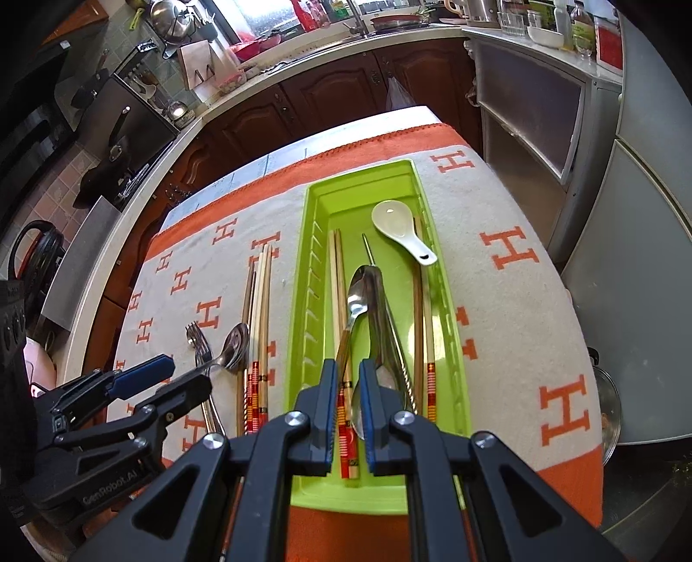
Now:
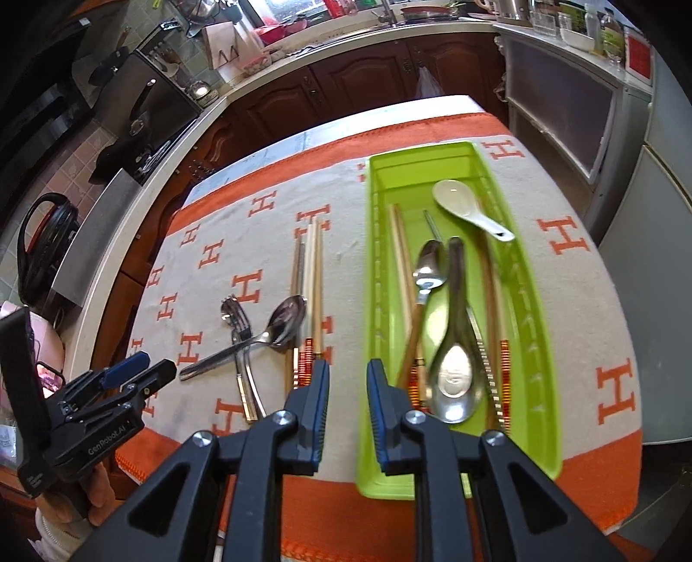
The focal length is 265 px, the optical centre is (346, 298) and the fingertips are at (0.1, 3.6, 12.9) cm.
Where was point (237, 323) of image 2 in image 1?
[199, 347]
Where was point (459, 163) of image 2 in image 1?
[400, 182]
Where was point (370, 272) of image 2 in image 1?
[302, 301]
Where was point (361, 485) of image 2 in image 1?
[294, 496]
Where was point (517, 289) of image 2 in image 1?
[443, 312]
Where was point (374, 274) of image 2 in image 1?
[305, 303]
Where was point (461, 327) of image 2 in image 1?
[384, 351]
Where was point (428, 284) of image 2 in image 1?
[357, 310]
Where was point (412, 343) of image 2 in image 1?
[340, 367]
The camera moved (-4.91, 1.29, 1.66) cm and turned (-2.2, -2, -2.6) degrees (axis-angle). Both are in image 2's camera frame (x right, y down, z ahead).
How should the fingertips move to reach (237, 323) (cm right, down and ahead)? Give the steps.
In image 1: (199, 347)
Lens distortion: too large to triangulate
Estimated depth ≈ 27.0 cm
Right of the camera ≈ -11.9 cm
Down from the camera ≈ 2.7 cm
Offset = (right, down, depth) - fingertips = (-11.9, 2.7, 27.0) - (0.1, 3.6, 12.9) = (-12.0, -0.9, 14.1) cm
Between the fingers? no
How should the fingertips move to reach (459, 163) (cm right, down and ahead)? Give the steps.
In image 1: (400, 182)
Lens distortion: too large to triangulate
Estimated depth ≈ 24.3 cm
Right of the camera ≈ 12.3 cm
Down from the camera ≈ -14.7 cm
Offset = (right, down, depth) - fingertips = (12.3, -14.7, 24.3) - (0.1, 3.6, 12.9) = (12.2, -18.3, 11.4) cm
Between the fingers? no
